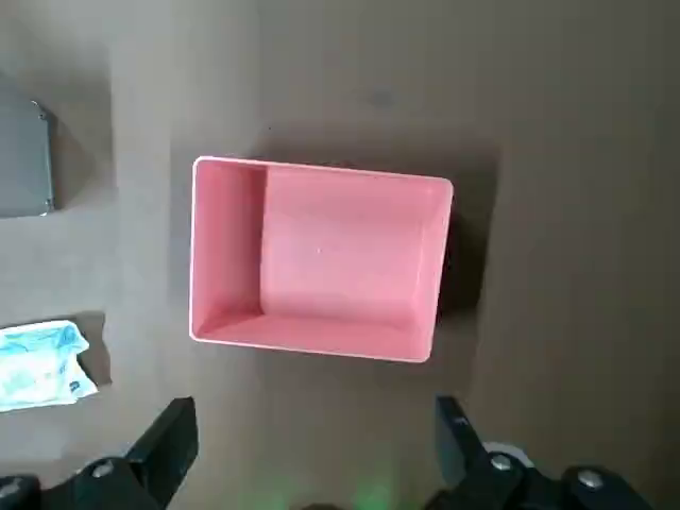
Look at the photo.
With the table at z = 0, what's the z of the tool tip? 18.6 in.
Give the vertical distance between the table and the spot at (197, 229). 3.8 in.
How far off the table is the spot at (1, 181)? 3.9 in.
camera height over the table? 24.2 in.
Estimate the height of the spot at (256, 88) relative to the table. 0.0 in.
